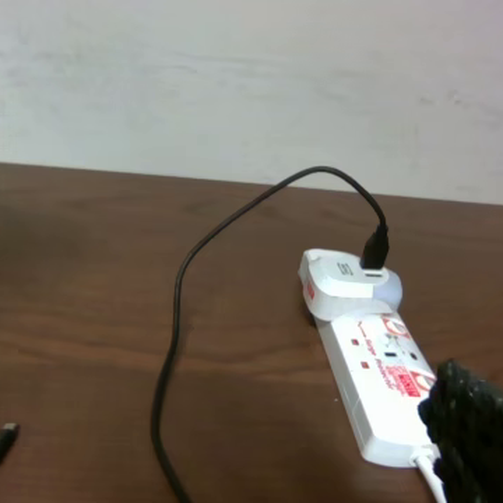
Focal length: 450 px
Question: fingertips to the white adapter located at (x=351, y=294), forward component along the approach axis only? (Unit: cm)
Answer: 22.7

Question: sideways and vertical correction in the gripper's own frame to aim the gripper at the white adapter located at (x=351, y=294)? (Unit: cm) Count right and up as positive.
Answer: (+11.8, -10.2)

